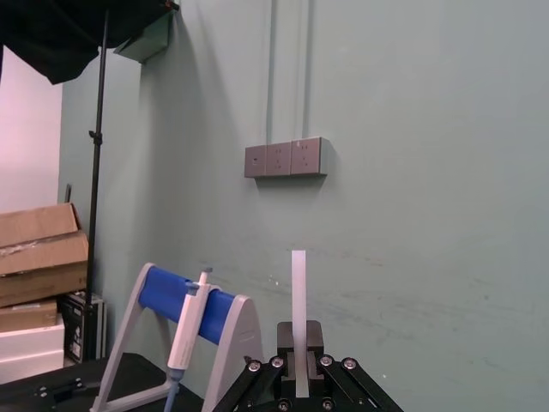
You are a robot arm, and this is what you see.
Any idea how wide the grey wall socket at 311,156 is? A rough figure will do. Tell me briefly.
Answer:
Around 8 cm, I'd say.
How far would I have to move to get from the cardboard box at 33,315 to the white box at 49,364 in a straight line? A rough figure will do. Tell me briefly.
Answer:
Somewhere around 23 cm.
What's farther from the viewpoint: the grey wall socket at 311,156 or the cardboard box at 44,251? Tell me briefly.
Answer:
The cardboard box, I'd say.
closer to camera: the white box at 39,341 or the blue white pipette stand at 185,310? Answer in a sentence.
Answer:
The closer one is the blue white pipette stand.
